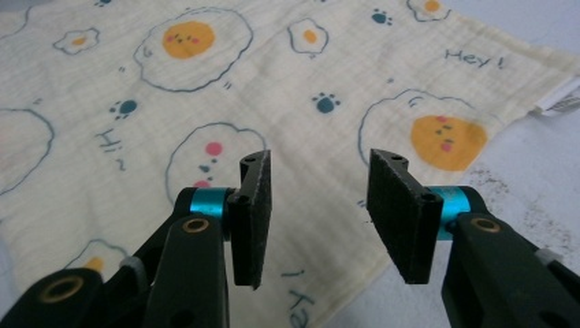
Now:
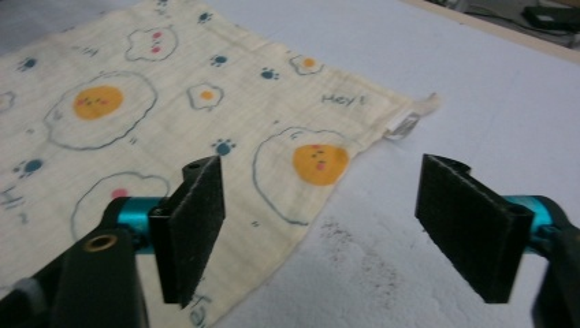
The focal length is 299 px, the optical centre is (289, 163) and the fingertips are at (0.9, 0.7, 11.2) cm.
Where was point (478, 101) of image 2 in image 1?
out of view
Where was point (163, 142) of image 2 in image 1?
[259, 88]
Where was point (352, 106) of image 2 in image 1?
[486, 69]
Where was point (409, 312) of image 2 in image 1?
out of view
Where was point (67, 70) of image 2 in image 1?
[149, 5]
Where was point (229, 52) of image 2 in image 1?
out of view
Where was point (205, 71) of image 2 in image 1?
[308, 7]
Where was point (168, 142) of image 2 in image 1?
[265, 89]
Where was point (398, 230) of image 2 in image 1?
[567, 186]
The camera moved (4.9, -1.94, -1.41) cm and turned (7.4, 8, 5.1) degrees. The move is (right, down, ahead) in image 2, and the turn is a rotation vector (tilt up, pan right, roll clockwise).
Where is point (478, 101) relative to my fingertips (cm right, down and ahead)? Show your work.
In image 1: out of view, so can't triangulate
Estimated depth: about 23.8 cm
Right of the camera: about 15.2 cm
Down from the camera: about -5.0 cm
From the fingertips = (right, down, depth) - fingertips = (15.2, -5.0, 23.8) - (0.9, 0.7, 11.2) = (14.3, -5.7, 12.6) cm
Between the fingers? no
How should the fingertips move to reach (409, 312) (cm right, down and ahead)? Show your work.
In image 1: out of view, so can't triangulate
Estimated depth: about 14.1 cm
Right of the camera = (x - centre x) * depth / focal length = (409 - 289) * 14.1 / 299 = 5.7 cm
Down from the camera = (y - centre y) * depth / focal length = (312 - 163) * 14.1 / 299 = 7.0 cm
From the fingertips = (right, down, depth) - fingertips = (5.7, 7.0, 14.1) - (0.9, 0.7, 11.2) = (4.8, 6.3, 2.9) cm
Between the fingers? no
